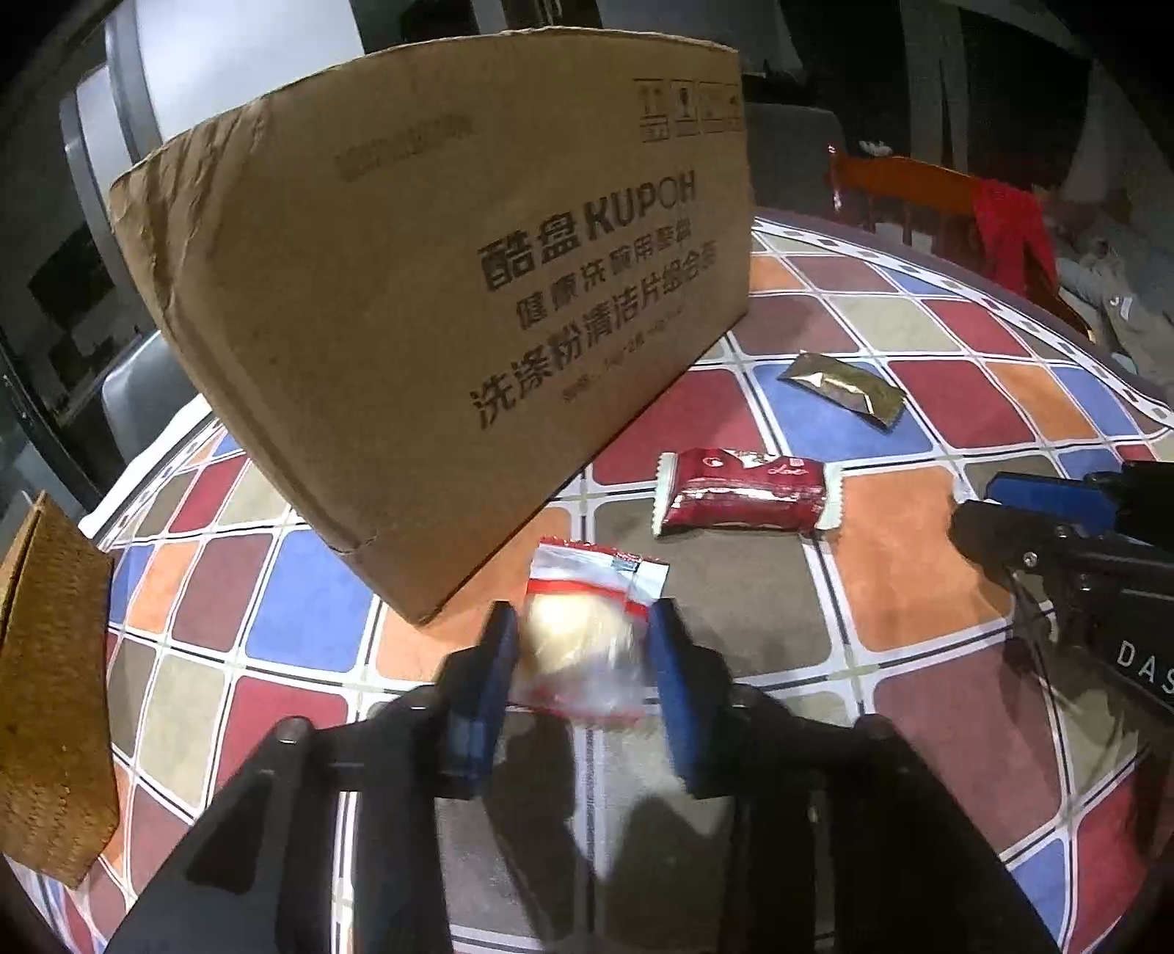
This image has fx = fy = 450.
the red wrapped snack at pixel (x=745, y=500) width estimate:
25 millimetres
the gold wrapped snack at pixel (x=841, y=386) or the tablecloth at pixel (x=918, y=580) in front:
The tablecloth
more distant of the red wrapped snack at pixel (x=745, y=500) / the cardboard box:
The red wrapped snack
